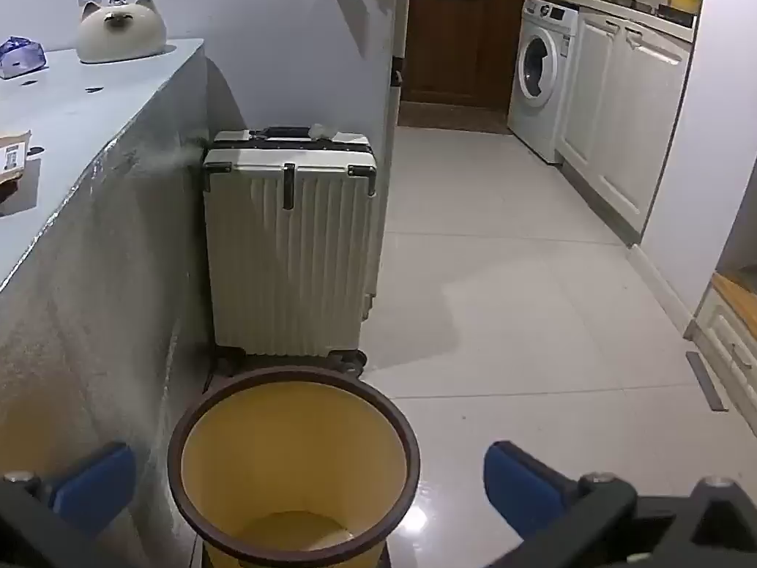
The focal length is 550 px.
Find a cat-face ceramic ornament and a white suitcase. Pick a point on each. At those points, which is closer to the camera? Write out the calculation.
Cat-face ceramic ornament: pixel (116, 32), depth ~ 85.0 cm
White suitcase: pixel (287, 197), depth ~ 104.5 cm
Depths: 85.0 < 104.5
Closer: cat-face ceramic ornament
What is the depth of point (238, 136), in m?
1.12
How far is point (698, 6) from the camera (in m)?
1.25
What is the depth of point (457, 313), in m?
1.54
